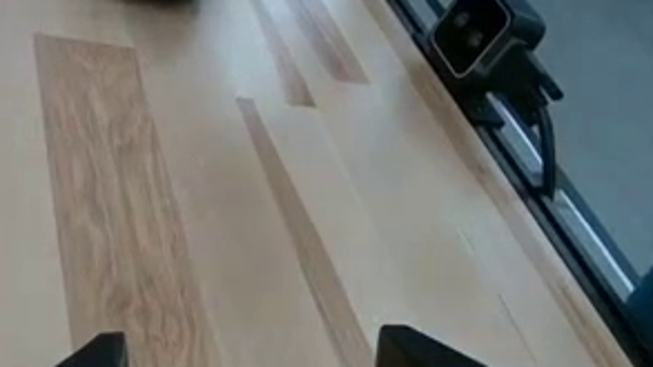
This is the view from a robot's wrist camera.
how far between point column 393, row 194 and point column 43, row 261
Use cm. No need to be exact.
I'd say 17cm.
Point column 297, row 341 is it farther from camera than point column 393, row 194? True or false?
false
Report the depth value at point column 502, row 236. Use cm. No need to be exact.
Estimated at 35cm.
